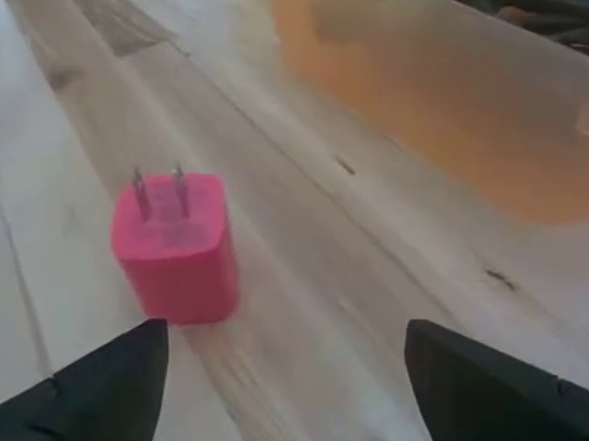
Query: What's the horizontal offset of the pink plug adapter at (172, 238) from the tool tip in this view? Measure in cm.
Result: Left: 3.2 cm
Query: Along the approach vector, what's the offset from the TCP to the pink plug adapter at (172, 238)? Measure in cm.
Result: 3.6 cm
